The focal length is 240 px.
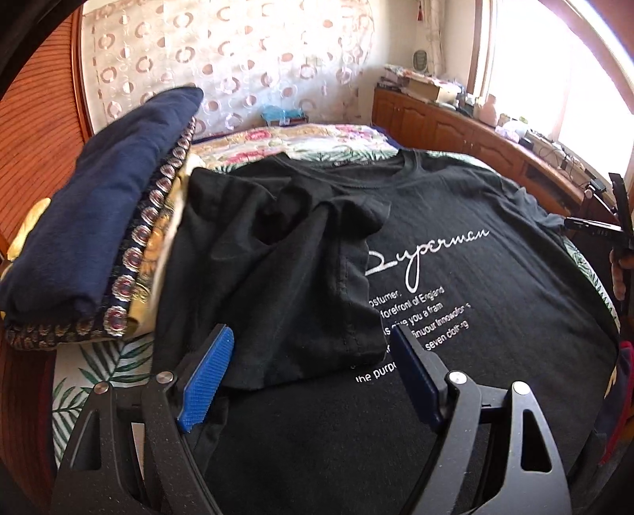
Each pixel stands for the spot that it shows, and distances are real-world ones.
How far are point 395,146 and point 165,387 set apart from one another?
132.3cm

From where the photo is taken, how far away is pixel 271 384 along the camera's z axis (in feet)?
0.368

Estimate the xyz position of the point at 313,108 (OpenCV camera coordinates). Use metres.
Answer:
(0.018, -1.279, 1.687)

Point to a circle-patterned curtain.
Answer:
(237, 60)

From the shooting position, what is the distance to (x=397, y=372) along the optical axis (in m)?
0.118

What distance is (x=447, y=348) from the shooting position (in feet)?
0.420

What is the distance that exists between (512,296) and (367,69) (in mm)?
2184

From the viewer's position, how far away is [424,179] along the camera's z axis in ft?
0.846

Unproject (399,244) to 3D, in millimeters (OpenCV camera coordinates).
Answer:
(71, -18, 187)

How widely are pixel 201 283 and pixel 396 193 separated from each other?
203 mm

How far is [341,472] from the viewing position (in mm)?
82

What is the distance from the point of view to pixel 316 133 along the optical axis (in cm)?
113.6

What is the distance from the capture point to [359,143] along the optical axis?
108.6 cm

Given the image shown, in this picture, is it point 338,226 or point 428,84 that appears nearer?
point 338,226

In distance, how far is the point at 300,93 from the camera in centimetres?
157.1

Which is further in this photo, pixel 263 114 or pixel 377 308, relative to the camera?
pixel 263 114

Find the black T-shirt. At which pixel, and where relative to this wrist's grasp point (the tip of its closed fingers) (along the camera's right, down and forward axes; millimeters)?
(455, 277), offset (112, -26, 36)

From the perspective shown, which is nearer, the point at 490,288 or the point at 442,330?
the point at 442,330

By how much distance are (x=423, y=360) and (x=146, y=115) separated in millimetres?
275
